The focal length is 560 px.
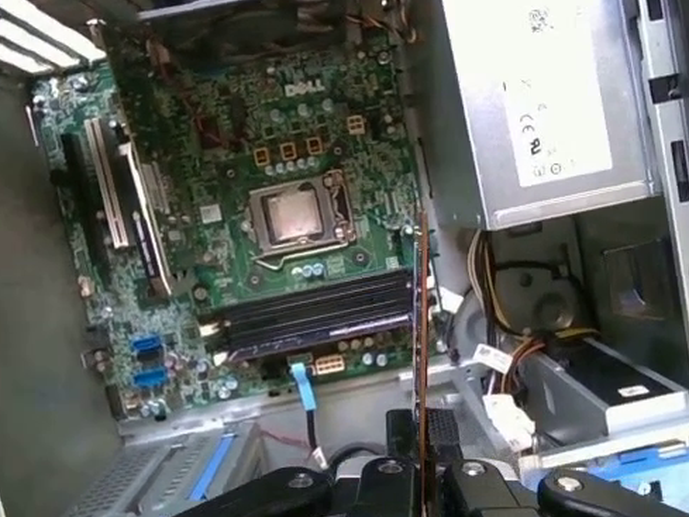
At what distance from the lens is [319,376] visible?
0.394 metres

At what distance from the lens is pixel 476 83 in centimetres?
24.1

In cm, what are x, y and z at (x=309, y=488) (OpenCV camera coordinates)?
(-0.7, 4.5, 10.9)

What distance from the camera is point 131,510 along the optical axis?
304mm

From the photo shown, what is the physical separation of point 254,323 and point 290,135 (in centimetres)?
13.1

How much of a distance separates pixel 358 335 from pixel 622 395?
0.176 metres

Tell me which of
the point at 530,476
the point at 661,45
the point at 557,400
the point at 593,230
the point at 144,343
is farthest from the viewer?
the point at 144,343

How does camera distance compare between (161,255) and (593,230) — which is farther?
(593,230)

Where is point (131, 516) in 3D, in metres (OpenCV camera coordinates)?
(-0.111, 0.135, 0.295)

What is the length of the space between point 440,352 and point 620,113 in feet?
0.702

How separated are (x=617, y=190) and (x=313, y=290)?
0.211 meters

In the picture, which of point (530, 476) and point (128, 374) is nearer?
point (530, 476)

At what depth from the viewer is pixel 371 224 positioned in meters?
0.388

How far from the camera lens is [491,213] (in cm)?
24.5

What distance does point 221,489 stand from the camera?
308 mm

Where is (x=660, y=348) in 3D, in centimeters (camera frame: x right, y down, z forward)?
(16.4, 4.7, 27.9)

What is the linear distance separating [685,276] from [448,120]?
0.133 metres

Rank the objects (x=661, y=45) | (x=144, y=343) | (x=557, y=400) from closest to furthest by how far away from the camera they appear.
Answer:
(x=661, y=45), (x=557, y=400), (x=144, y=343)

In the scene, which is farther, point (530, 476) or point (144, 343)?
point (144, 343)

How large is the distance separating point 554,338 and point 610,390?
0.077 metres

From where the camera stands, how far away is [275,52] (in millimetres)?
329

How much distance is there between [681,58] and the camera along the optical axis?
0.743ft

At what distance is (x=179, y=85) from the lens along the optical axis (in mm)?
385
